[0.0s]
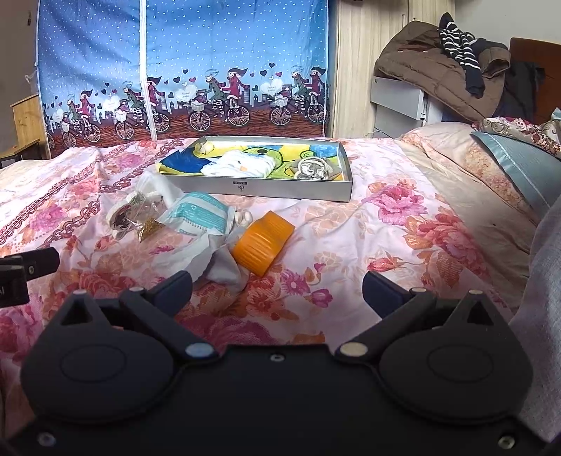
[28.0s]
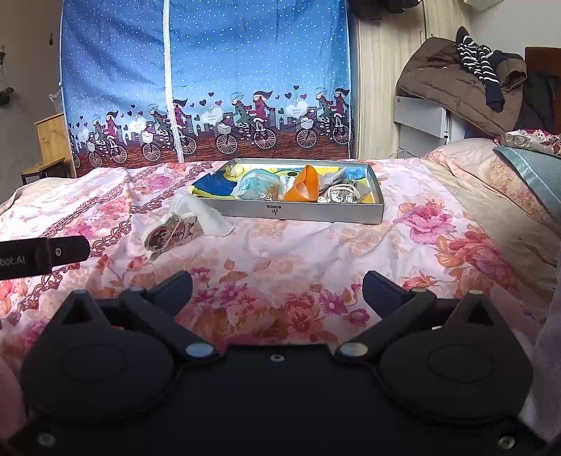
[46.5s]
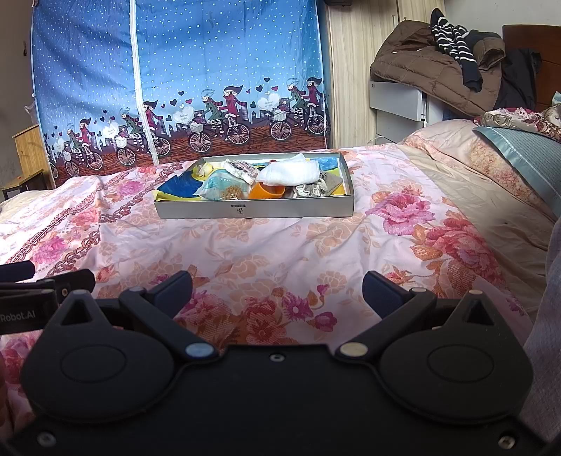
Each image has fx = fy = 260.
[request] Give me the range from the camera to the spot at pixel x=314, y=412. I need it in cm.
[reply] 4.1
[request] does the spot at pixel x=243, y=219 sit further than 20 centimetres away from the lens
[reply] yes
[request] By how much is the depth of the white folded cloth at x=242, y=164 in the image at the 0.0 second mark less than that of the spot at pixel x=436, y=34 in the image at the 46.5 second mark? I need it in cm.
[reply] 28.4
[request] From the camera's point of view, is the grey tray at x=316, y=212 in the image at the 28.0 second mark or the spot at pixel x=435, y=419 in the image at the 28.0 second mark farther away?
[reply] grey tray at x=316, y=212 in the image at the 28.0 second mark
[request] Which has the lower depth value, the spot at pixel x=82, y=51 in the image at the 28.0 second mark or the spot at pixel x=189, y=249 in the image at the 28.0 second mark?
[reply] spot at pixel x=189, y=249 in the image at the 28.0 second mark
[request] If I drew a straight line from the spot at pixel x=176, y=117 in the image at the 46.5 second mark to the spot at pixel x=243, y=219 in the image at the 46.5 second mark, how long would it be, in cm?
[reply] 87.0
